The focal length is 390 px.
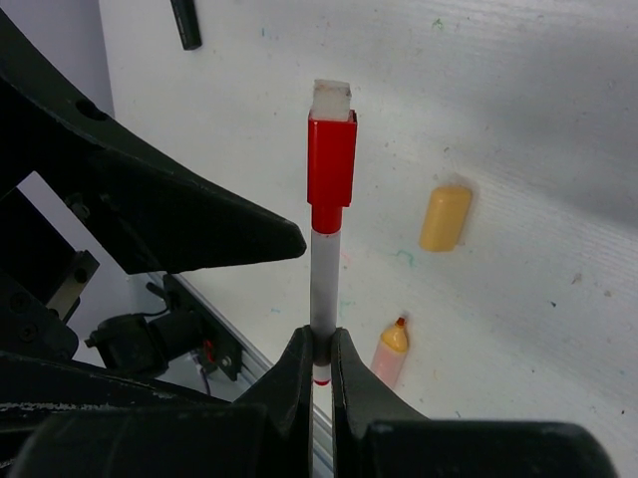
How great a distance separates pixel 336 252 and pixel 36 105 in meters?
0.10

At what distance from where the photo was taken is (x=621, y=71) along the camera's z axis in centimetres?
16.8

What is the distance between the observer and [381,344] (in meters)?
0.31

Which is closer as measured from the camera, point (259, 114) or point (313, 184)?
point (313, 184)

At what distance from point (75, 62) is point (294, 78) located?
1.476 feet

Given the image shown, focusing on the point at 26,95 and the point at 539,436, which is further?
the point at 26,95

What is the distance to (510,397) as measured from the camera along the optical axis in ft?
0.84

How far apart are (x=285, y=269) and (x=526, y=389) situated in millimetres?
233

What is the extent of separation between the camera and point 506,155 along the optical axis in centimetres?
21.2

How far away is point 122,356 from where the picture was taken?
18.45 inches

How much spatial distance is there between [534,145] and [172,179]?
0.580 feet

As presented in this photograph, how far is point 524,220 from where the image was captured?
0.21 metres

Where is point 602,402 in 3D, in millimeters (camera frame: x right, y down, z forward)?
(153, 88, 215)

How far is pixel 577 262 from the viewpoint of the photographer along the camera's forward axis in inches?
7.98

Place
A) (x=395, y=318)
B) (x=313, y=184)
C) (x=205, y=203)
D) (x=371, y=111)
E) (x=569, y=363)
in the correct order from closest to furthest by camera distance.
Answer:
(x=313, y=184) < (x=205, y=203) < (x=569, y=363) < (x=371, y=111) < (x=395, y=318)

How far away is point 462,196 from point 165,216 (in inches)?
6.57

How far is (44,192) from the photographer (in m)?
0.61

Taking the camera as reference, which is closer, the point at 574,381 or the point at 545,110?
the point at 545,110

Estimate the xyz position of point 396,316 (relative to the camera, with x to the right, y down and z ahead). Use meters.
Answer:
(0.054, 0.055, 0.306)

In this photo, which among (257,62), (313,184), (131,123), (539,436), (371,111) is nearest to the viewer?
(539,436)

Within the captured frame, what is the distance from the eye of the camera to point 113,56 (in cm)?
53.9

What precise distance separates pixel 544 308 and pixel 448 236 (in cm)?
6.7

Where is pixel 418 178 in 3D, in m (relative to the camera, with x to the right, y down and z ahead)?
(0.059, -0.043, 0.255)
